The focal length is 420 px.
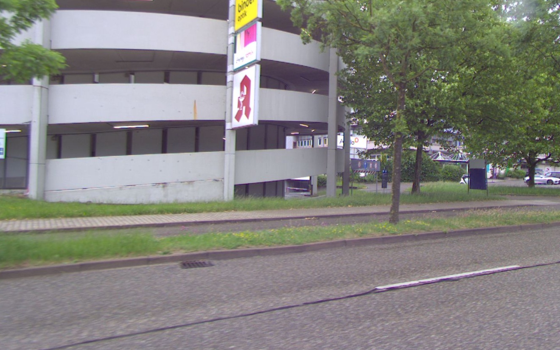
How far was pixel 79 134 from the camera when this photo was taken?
865 inches

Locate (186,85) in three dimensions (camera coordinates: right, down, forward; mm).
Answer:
(-4004, -3739, 18632)

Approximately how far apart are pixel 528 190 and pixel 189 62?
24211mm

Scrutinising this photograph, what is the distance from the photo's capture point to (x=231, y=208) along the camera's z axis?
1626 cm

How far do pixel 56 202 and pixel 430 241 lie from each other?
40.5ft

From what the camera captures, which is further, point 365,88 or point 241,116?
point 365,88

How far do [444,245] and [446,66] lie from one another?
5128 mm

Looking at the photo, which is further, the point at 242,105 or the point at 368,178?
the point at 368,178

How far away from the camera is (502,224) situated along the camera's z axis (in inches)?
444

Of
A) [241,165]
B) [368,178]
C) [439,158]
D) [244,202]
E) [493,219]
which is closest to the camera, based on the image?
[493,219]

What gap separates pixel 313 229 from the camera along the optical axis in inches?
385

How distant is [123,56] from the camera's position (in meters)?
19.9

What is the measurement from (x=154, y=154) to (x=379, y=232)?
38.4 feet

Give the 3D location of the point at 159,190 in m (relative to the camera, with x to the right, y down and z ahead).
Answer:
(-5.00, 0.62, 18.32)

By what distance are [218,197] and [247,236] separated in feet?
34.9

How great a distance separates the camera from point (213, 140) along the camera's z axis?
23753 millimetres

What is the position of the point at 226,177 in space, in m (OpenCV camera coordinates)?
(-2.32, 0.10, 19.00)

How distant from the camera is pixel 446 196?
2142 cm

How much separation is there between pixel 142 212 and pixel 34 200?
13.6 feet

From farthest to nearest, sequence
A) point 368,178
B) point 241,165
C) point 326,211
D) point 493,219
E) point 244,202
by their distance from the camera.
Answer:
point 368,178
point 241,165
point 244,202
point 326,211
point 493,219

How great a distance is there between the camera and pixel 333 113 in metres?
24.1

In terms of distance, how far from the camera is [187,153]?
18.7 metres
